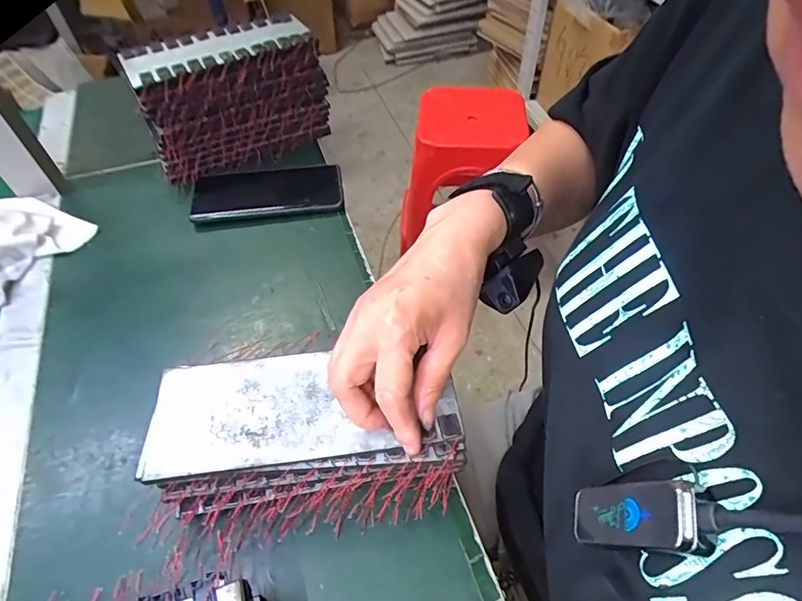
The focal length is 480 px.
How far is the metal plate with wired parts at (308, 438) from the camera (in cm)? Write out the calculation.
Edge pixels: (135, 473), (459, 409)
True size ~ 23.1 cm
Apparent size = sqrt((459 - 135)**2 + (473 - 409)**2) = 330 px
Depth = focal length * true size / apparent size = 480 * 23.1 / 330 = 33.6 cm
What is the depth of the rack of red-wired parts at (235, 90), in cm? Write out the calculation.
Edge pixels: (140, 113), (318, 55)
True size ~ 21.9 cm
Apparent size = sqrt((318 - 140)**2 + (113 - 55)**2) = 187 px
Depth = focal length * true size / apparent size = 480 * 21.9 / 187 = 56.2 cm
